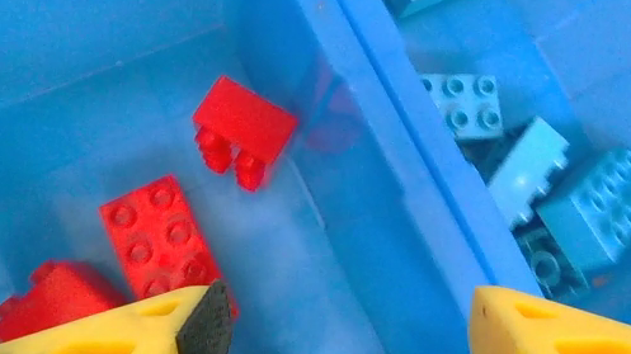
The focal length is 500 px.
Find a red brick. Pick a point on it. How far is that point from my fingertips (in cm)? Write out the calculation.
Where the fingertips would meet: pixel (345, 313), depth ≈ 9.3 cm
Red brick: pixel (244, 130), depth ≈ 17.1 cm
Forward = object depth - fingertip depth = 17.1 - 9.3 = 7.8 cm
Right of the fingertips ≈ -3.4 cm
Down from the fingertips ≈ -3.4 cm
Straight-line distance = √(forward² + right² + down²) = √(7.8² + (-3.4)² + (-3.4)²) = 9.2 cm
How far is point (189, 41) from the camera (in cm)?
23.9
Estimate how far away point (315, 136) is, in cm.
17.9
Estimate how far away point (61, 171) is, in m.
0.214
